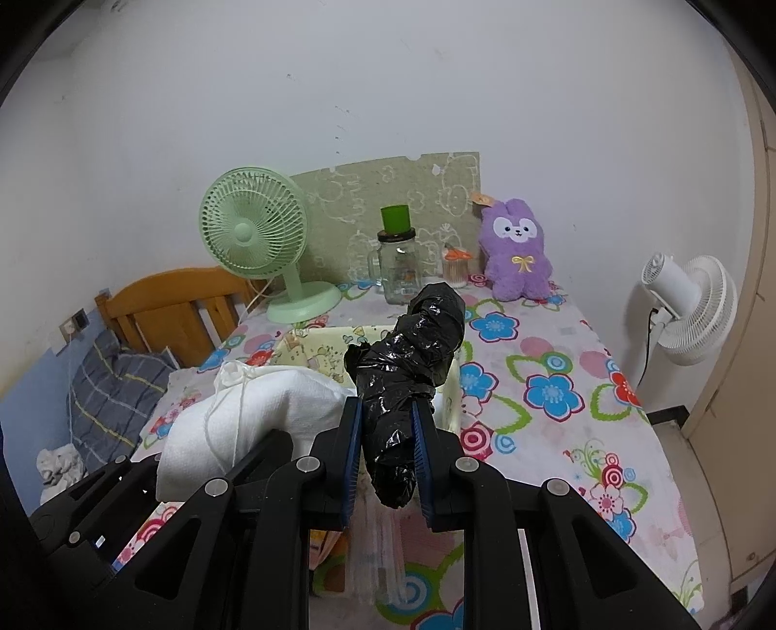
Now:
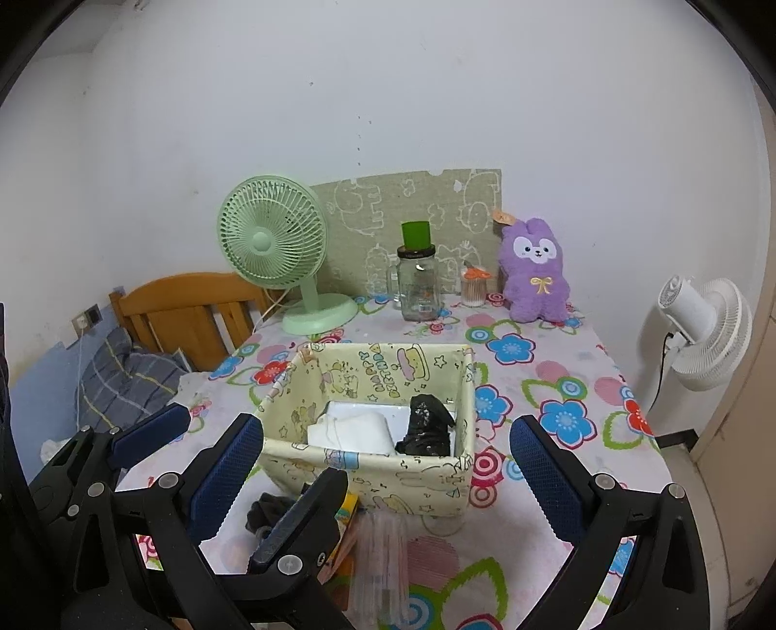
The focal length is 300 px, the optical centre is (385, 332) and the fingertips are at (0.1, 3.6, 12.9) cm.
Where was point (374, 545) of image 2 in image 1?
[368, 523]
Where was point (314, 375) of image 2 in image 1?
[299, 361]
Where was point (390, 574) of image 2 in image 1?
[385, 552]
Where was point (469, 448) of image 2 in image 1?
[454, 425]
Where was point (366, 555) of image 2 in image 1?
[360, 533]
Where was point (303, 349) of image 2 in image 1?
[287, 336]
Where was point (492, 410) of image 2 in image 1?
[478, 386]
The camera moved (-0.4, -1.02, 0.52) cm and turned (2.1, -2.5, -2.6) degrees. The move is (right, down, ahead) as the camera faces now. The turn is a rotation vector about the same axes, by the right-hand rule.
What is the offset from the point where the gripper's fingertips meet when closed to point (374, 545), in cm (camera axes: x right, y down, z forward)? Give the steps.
Same point in image 1: (368, 523)
Lens distortion: too large to triangulate
Depth by eye ≈ 20.4 cm
Right of the camera ≈ -0.9 cm
Down from the camera ≈ 17.9 cm
Offset = (right, down, depth) - fingertips = (-0.9, 17.9, 20.4) - (0.1, 3.6, 12.9) = (-1.0, 14.3, 7.5) cm
Would the fingertips close on that exact spot? no
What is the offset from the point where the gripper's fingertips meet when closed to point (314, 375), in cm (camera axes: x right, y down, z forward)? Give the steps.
Same point in image 1: (299, 361)
Lens distortion: small
With the camera's turn undone = (299, 361) rotated by (-2.1, 2.5, 2.6) degrees = (311, 368)
Disparity in y = 368 - 375 = -7 px, too small to triangulate
Depth by eye ≈ 35.4 cm
Right of the camera ≈ -8.7 cm
Down from the camera ≈ 5.2 cm
Offset = (right, down, depth) - fingertips = (-8.7, 5.2, 35.4) - (0.1, 3.6, 12.9) = (-8.8, 1.6, 22.5) cm
Would the fingertips close on that exact spot? no
